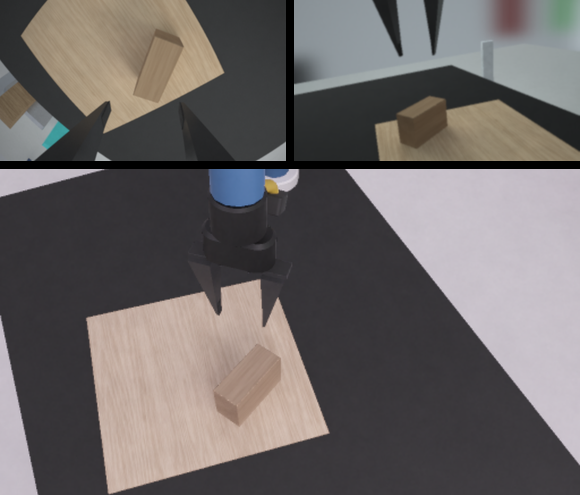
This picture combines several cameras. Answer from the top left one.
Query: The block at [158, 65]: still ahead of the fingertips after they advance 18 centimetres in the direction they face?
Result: No
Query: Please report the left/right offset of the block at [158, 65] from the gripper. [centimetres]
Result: 1.2 centimetres to the right
